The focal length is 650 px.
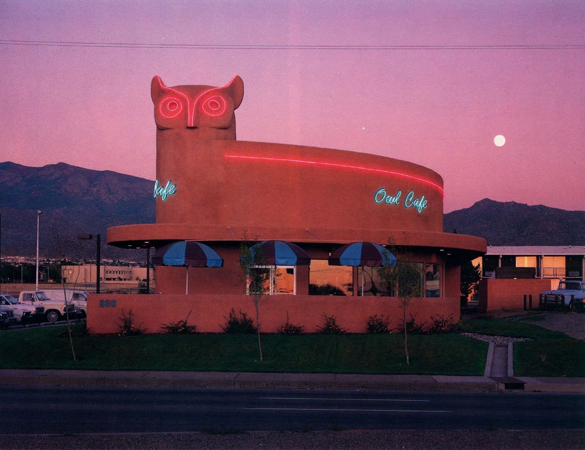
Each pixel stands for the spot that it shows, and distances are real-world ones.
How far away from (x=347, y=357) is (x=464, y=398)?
652cm

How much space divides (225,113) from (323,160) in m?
5.18

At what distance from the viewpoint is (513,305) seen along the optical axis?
4347 cm

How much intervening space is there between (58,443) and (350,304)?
59.8 ft

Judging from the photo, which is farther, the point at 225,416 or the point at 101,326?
the point at 101,326

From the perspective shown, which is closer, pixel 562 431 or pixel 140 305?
pixel 562 431

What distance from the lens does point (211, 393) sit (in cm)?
1631

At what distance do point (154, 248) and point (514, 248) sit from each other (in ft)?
178

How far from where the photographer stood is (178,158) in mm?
30438

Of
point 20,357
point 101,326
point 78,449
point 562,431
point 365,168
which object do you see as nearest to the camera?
point 78,449

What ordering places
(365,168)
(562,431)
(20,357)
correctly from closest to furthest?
(562,431) < (20,357) < (365,168)

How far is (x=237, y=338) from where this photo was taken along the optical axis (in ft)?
80.3

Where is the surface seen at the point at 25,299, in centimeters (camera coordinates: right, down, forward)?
(-1644, 459, 3988)

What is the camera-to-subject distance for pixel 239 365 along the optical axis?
2080cm

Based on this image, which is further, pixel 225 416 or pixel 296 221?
pixel 296 221

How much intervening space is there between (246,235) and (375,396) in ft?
42.4

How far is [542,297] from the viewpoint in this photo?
4153 cm

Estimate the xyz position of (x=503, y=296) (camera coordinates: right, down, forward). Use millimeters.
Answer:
(14144, 4767, 43281)

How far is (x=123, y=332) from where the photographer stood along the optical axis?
1006 inches

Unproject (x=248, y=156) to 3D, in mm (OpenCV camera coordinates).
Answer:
(-2063, -3166, 30109)

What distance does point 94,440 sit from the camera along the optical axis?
32.2ft

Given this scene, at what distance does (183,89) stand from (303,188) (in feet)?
24.4

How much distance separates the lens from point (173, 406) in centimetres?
1365
